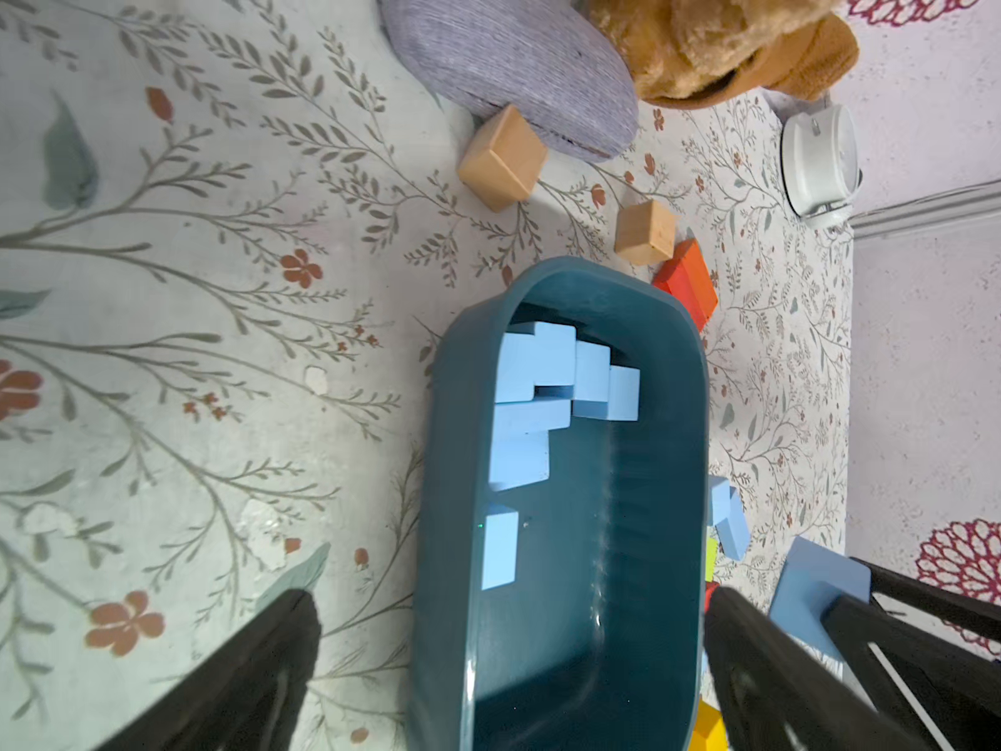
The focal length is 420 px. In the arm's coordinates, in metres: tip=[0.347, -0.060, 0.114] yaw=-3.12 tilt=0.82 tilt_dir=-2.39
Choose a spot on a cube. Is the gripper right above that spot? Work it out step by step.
Cube: pixel (505, 158)
Going straight down, the gripper lands at: (360, 505)
Gap right in the picture ≈ 0.056 m
Gap up in the picture ≈ 0.150 m
Picture right, in the arm's axes = (cos(yaw), sin(yaw)) = (cos(-3.12), sin(-3.12)) = (-1.000, -0.022)
Picture up, in the arm's axes = (-sin(yaw), cos(yaw)) = (0.022, -1.000)
Move = gap right × picture right + gap up × picture up = 0.056 × (-1.000, -0.022) + 0.150 × (0.022, -1.000) = (-0.053, -0.151) m
Target = tip + move = (0.347, -0.060) + (-0.053, -0.151) = (0.294, -0.211) m
Length of the move = √((-0.053)² + (-0.151)²) = 0.160 m
Lined up (within 0.02 m)? 0.160 ≥ 0.02, so no
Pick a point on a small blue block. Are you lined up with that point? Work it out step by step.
Small blue block: pixel (618, 410)
Going straight down, the gripper lands at: (360, 505)
Gap right in the picture ≈ 0.134 m
Gap up in the picture ≈ 0.035 m
Picture right, in the arm's axes = (cos(yaw), sin(yaw)) = (cos(-3.12), sin(-3.12)) = (-1.000, -0.022)
Picture up, in the arm's axes = (-sin(yaw), cos(yaw)) = (0.022, -1.000)
Move = gap right × picture right + gap up × picture up = 0.134 × (-1.000, -0.022) + 0.035 × (0.022, -1.000) = (-0.133, -0.038) m
Target = tip + move = (0.347, -0.060) + (-0.133, -0.038) = (0.214, -0.098) m
Length of the move = √((-0.133)² + (-0.038)²) = 0.138 m
Lined up (within 0.02 m)? 0.138 ≥ 0.02, so no
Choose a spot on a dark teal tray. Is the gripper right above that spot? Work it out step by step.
Dark teal tray: pixel (555, 661)
Going straight down, the gripper lands at: (360, 505)
Gap right in the picture ≈ 0.110 m
Gap up in the picture ≈ -0.100 m
Picture right, in the arm's axes = (cos(yaw), sin(yaw)) = (cos(-3.12), sin(-3.12)) = (-1.000, -0.022)
Picture up, in the arm's axes = (-sin(yaw), cos(yaw)) = (0.022, -1.000)
Move = gap right × picture right + gap up × picture up = 0.110 × (-1.000, -0.022) + (-0.100) × (0.022, -1.000) = (-0.112, 0.098) m
Target = tip + move = (0.347, -0.060) + (-0.112, 0.098) = (0.235, 0.038) m
Length of the move = √((-0.112)² + 0.098²) = 0.149 m
Lined up (within 0.02 m)? 0.149 ≥ 0.02, so no
